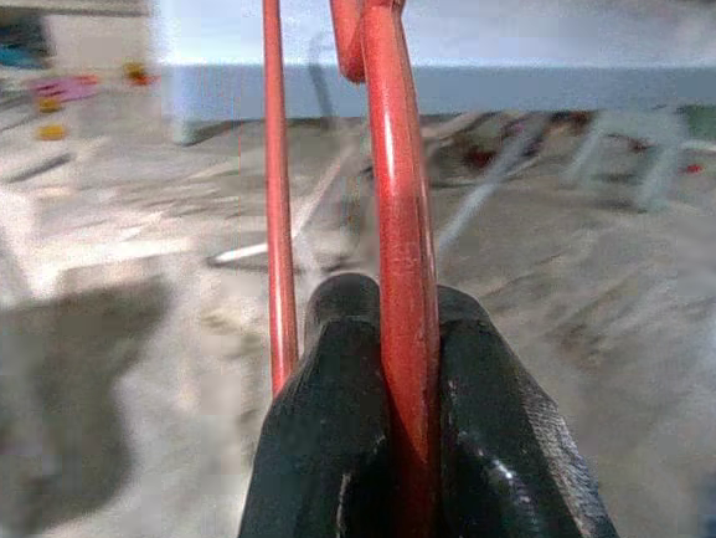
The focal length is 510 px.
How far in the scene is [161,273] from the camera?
1.217 meters

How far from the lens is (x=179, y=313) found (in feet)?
3.694

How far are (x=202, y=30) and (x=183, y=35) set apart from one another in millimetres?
22

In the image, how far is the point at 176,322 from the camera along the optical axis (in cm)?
110.6

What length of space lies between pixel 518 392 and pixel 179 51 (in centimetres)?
36.1

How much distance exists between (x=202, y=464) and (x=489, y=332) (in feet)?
3.009

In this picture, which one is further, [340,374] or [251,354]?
[251,354]

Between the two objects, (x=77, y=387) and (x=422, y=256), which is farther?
(x=77, y=387)

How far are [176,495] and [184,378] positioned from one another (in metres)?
0.233

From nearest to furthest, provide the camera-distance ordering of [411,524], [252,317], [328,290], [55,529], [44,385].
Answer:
[411,524]
[328,290]
[55,529]
[44,385]
[252,317]

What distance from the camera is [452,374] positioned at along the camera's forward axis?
6.3cm

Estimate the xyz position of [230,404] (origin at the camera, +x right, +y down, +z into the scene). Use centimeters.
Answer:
(-24.6, 26.1, 96.9)

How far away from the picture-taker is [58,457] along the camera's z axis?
855 millimetres

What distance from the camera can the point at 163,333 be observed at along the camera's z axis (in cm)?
107.6

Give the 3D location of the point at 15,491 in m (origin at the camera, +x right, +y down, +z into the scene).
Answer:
(-0.559, 0.363, 0.819)

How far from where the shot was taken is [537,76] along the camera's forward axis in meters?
0.462

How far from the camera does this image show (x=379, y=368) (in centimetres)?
6.5

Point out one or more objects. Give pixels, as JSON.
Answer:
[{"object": "red hanger", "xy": [392, 201]}]
